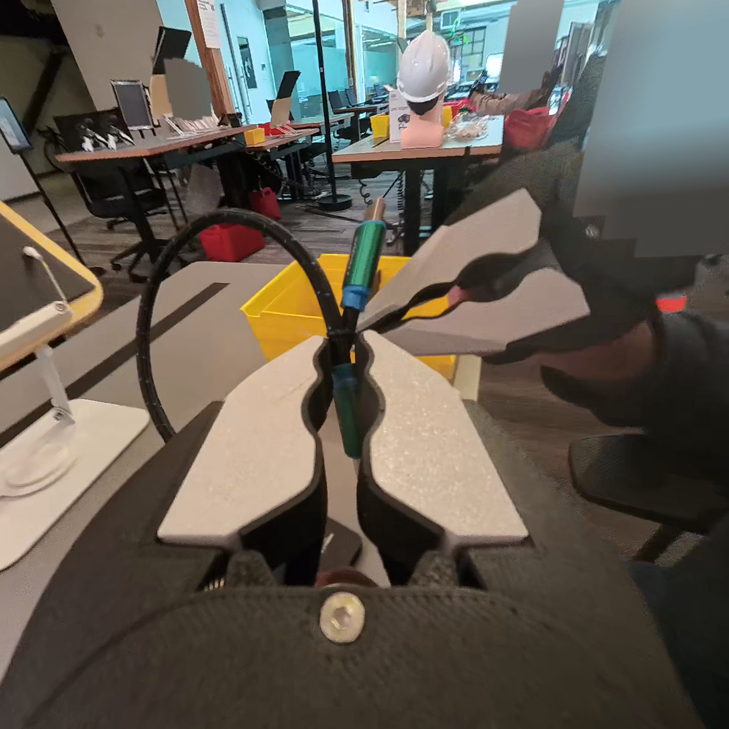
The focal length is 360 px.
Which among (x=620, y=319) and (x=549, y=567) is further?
(x=620, y=319)

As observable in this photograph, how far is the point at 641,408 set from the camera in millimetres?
281

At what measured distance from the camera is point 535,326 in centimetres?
15.6

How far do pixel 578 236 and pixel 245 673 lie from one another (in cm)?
18.7

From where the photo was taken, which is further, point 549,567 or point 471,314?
point 471,314

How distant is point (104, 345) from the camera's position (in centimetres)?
64.6

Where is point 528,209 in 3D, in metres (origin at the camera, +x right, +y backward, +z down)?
(0.071, -0.163, -0.068)

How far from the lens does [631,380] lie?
0.879 feet

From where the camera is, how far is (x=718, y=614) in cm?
20.3

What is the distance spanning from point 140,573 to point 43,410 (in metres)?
0.637

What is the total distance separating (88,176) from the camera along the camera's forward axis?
2.533 metres

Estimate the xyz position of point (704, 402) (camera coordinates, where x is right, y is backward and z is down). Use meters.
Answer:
(0.236, -0.267, 0.026)

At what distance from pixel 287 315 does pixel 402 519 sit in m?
0.436

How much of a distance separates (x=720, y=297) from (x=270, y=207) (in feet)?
11.085

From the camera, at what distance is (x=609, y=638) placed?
52 mm

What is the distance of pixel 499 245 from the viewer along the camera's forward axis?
0.521 ft

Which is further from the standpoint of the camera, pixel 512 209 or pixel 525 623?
pixel 512 209
